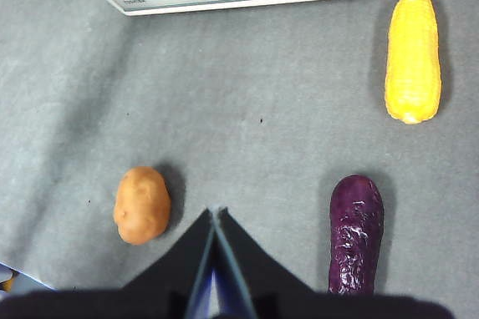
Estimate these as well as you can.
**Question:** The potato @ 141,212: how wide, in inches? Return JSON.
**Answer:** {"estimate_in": 2.5}

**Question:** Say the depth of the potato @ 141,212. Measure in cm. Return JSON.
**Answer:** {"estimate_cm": 42.1}

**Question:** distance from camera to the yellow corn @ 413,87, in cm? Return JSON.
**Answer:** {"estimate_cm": 32.7}

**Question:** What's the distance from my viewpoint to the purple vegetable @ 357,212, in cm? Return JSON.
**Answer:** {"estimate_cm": 31.7}

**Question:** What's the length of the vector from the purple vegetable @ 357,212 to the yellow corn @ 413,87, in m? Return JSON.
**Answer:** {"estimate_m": 0.119}

